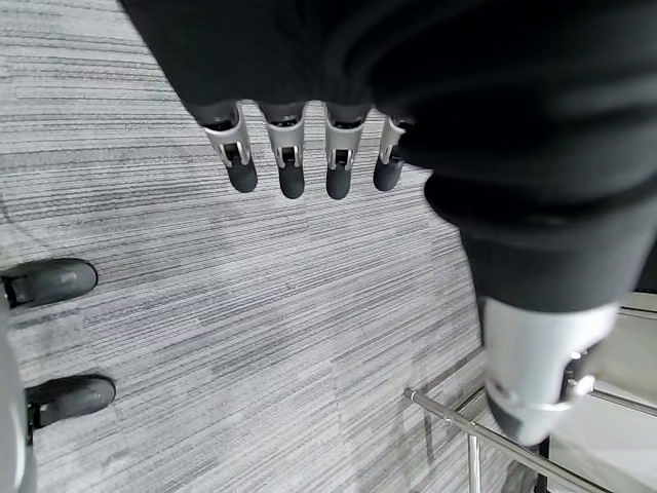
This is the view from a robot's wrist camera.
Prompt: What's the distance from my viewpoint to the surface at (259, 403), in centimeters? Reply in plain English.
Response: Seen from the camera, the surface at (259, 403) lies at a depth of 70.9 centimeters.

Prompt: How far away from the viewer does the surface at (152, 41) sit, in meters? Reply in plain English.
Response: The camera is separated from the surface at (152, 41) by 0.062 meters.

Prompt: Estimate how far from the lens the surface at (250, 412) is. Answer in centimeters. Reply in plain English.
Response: The surface at (250, 412) appears at a camera distance of 69.9 centimeters.

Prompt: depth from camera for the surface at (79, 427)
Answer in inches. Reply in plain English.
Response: Looking through the camera, the surface at (79, 427) is about 20.3 inches away.

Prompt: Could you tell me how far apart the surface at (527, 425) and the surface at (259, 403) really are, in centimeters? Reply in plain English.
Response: The real-world distance between the surface at (527, 425) and the surface at (259, 403) is approximately 69.1 centimeters.

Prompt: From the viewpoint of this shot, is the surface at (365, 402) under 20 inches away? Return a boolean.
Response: false

